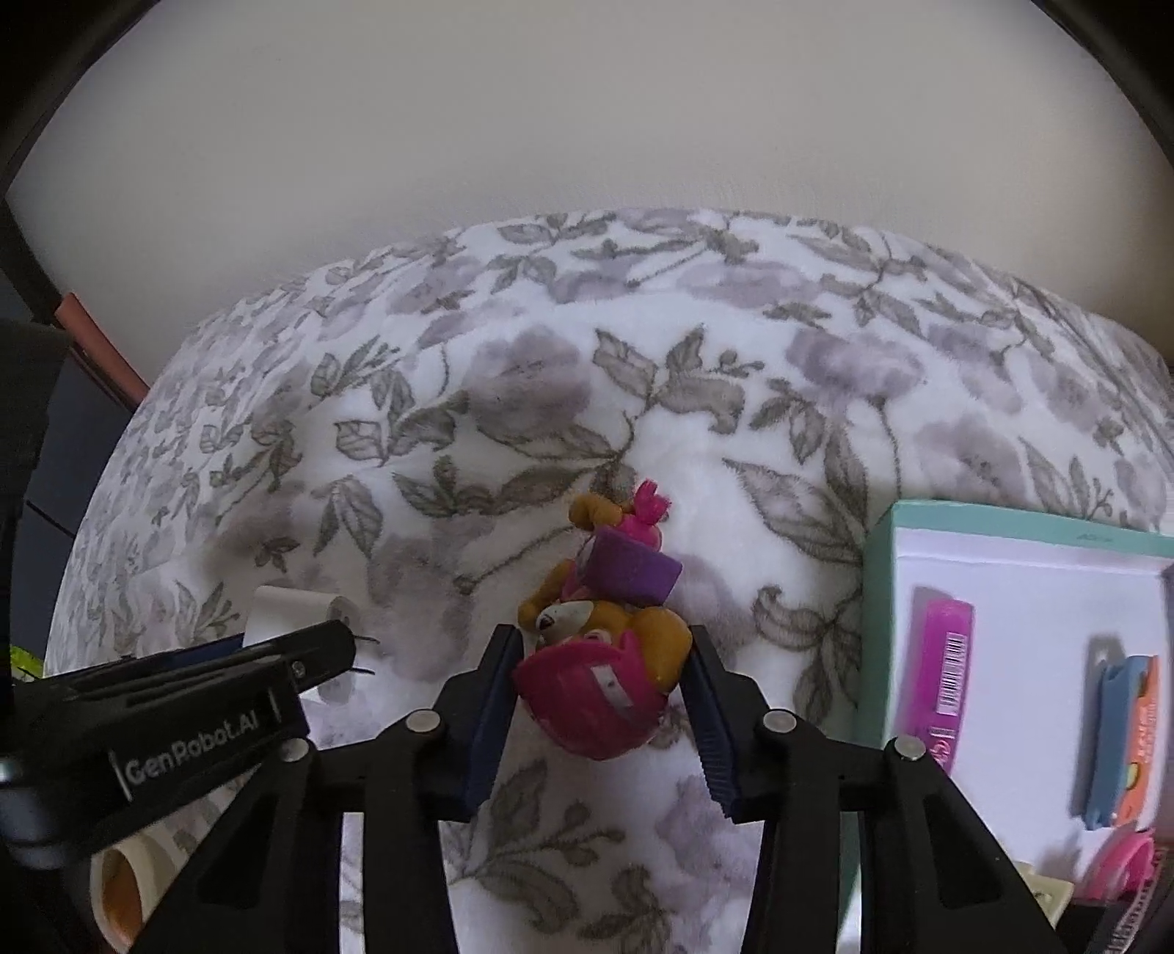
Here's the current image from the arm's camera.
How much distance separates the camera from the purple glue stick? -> Looks like 0.099 meters.
